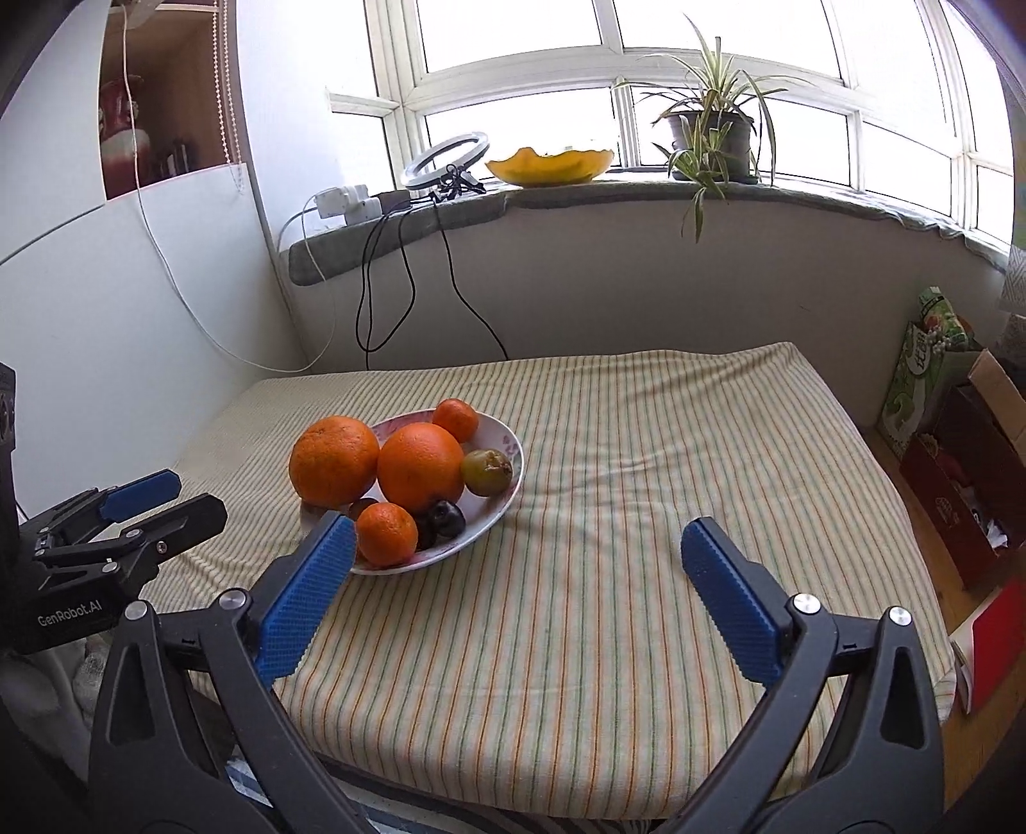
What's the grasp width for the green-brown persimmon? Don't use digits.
three centimetres
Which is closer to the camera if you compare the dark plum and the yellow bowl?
the dark plum
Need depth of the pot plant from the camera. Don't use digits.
thirty-five centimetres
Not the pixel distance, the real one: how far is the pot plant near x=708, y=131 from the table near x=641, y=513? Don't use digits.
forty-five centimetres
